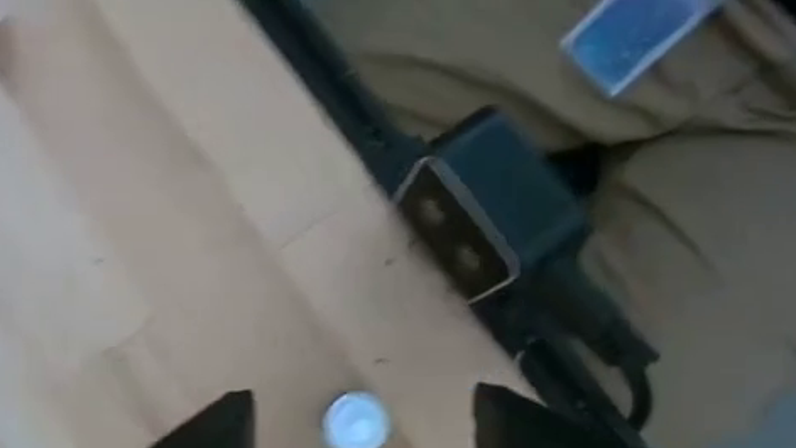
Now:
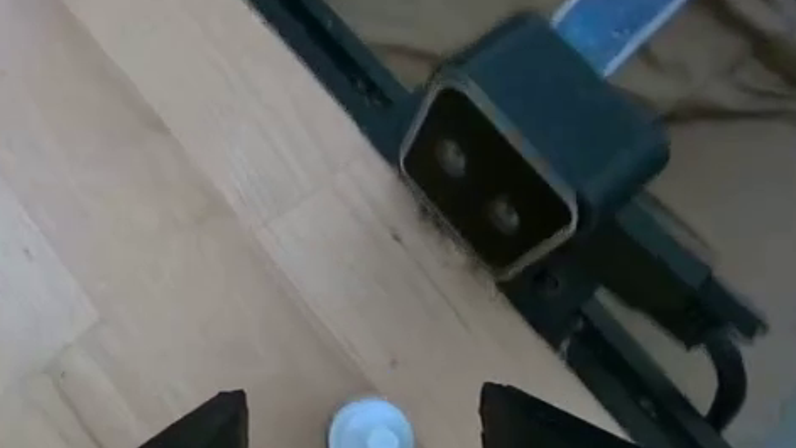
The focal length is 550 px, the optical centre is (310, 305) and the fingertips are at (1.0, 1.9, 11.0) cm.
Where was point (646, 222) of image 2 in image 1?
[575, 274]
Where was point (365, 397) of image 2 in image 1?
[357, 386]
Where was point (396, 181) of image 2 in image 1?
[392, 216]
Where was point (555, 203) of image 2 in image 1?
[499, 262]
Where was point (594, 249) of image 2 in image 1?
[536, 291]
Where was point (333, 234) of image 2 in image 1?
[339, 255]
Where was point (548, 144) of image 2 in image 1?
[499, 217]
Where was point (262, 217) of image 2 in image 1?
[282, 239]
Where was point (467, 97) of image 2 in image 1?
[439, 178]
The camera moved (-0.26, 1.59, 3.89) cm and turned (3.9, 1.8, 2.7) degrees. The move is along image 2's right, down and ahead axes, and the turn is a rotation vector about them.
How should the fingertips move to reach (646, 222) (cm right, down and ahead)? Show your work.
Same point in image 1: (575, 274)
Lens distortion: small
With the camera's turn undone = (575, 274) rotated by (-3.9, -1.8, -2.7) degrees = (553, 300)
Disparity in x = 553 - 646 = -93 px
Pixels from centre = 553 - 310 = 243 px
Depth = (focal length * move right - pixels from centre * move ahead) / disparity = (550 * (-0.26) - 243 * 3.89) / (-93) = (-143 - 945.27) / (-93) = -1088.27 / (-93) = 11.7 cm
Right of the camera = (x - centre x) * depth / focal length = (646 - 310) * 11.7 / 550 = 7.1 cm
Down from the camera = (y - centre y) * depth / focal length = (222 - 305) * 11.7 / 550 = -1.8 cm
From the fingertips = (right, down, depth) - fingertips = (7.1, -1.8, 11.7) - (1.0, 1.9, 11.0) = (6.1, -3.7, 0.7) cm
Between the fingers? no
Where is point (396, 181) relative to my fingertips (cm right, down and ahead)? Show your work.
Same point in image 1: (392, 216)
Lens distortion: small
With the camera's turn undone = (392, 216) rotated by (-3.9, -1.8, -2.7) degrees = (370, 251)
Disparity in y = 251 - 181 = 70 px
Pixels from centre = 251 - 305 = -54 px
Depth = (focal length * move down - pixels from centre * move ahead) / disparity = (550 * 1.59 - (-54) * 3.89) / 70 = (874.5 - (-210.06)) / 70 = 1084.56 / 70 = 15.5 cm
Right of the camera = (x - centre x) * depth / focal length = (396 - 310) * 15.5 / 550 = 2.4 cm
Down from the camera = (y - centre y) * depth / focal length = (181 - 305) * 15.5 / 550 = -3.5 cm
From the fingertips = (right, down, depth) - fingertips = (2.4, -3.5, 15.5) - (1.0, 1.9, 11.0) = (1.4, -5.4, 4.5) cm
Between the fingers? no
